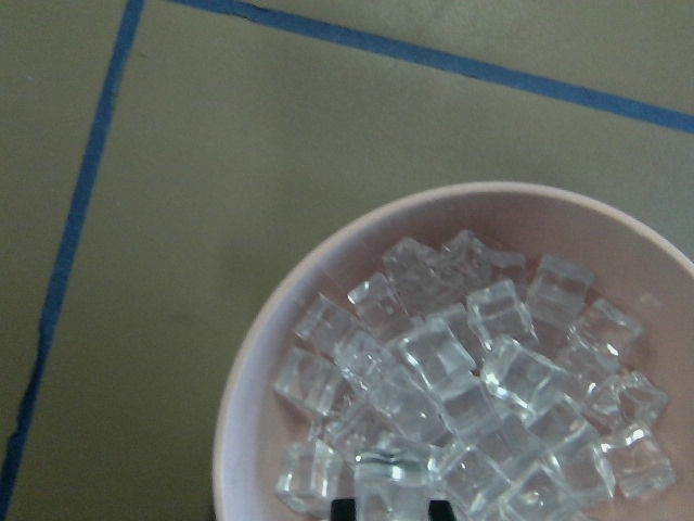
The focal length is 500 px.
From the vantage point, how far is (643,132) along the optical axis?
279mm

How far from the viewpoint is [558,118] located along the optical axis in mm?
279

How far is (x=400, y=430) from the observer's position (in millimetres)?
213

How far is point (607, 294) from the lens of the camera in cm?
22.2

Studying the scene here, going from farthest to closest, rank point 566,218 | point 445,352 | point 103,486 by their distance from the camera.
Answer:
point 103,486 → point 445,352 → point 566,218

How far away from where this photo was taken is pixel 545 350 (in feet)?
0.734

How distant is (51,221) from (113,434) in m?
0.121

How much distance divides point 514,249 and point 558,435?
0.083 m

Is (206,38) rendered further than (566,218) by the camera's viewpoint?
Yes

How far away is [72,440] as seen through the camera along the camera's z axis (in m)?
0.271

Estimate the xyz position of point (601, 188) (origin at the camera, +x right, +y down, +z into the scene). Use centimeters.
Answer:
(14.0, -3.9, 27.8)

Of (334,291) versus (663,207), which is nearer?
(334,291)

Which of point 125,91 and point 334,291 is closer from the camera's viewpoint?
point 334,291

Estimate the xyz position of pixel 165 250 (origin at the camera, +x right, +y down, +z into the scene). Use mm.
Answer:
(-100, -5, 275)

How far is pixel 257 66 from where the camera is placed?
0.914 ft

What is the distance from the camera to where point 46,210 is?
10.84 inches

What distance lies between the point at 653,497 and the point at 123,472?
0.261m

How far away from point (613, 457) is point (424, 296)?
10.8 centimetres

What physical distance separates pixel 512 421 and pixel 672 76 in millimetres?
216

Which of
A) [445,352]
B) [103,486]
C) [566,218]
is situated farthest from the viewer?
[103,486]

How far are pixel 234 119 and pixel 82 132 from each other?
8.4cm

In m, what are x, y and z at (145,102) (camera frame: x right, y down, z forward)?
(-0.112, -0.086, 0.277)

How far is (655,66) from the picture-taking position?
11.04 inches
